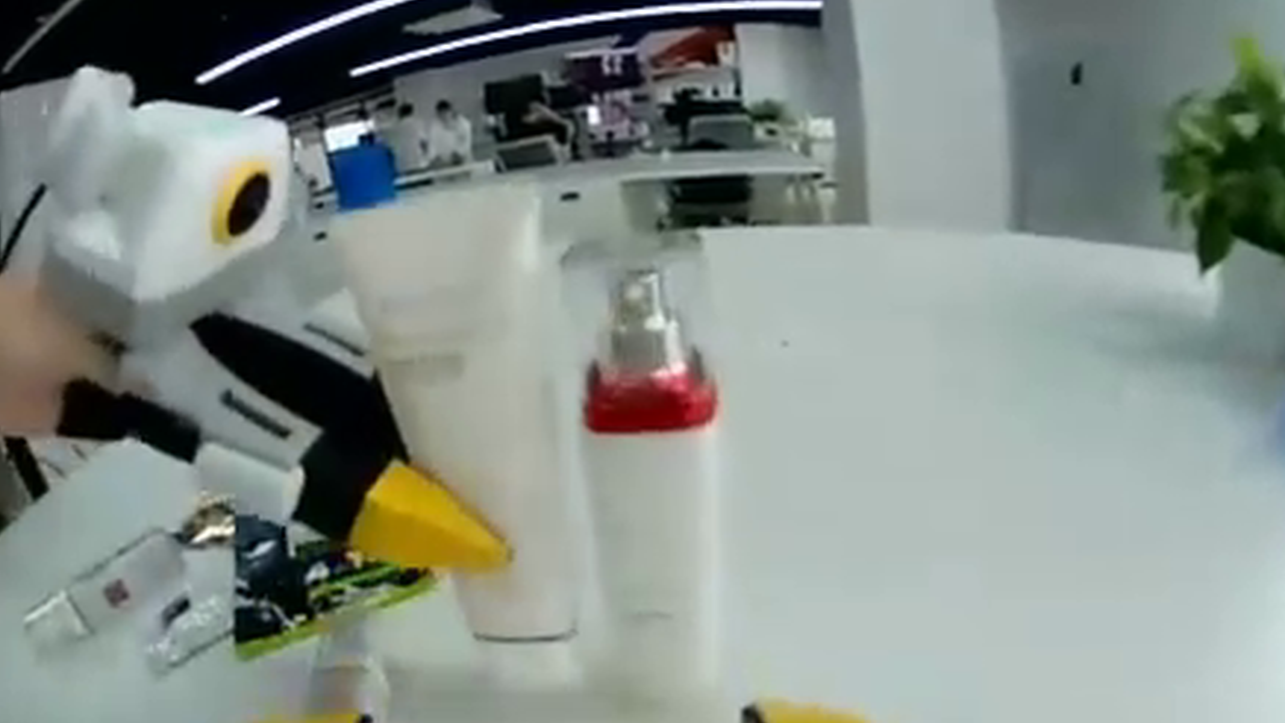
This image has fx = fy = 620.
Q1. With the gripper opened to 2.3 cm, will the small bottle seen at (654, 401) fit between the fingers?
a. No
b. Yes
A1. a.

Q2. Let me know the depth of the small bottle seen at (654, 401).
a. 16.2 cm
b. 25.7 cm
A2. a.

